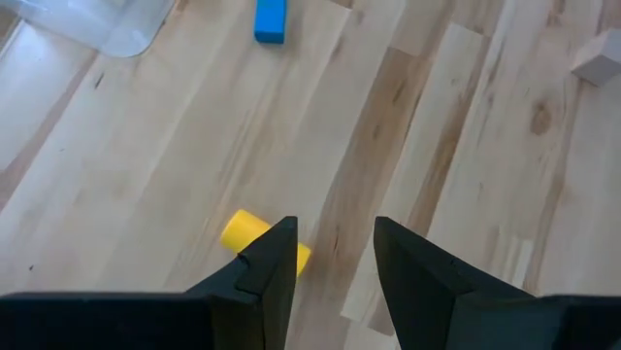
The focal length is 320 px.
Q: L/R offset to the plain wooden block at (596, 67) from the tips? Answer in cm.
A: 24.2 cm to the right.
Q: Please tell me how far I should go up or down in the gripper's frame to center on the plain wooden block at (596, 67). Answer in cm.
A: 5.3 cm up.
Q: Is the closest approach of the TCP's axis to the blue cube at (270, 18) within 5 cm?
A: No.
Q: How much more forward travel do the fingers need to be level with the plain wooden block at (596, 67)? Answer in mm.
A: 199 mm.
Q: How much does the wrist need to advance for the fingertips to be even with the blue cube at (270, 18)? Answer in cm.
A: 19.8 cm.
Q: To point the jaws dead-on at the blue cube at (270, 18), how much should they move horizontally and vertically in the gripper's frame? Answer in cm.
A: 4.7 cm to the left, 9.1 cm up.
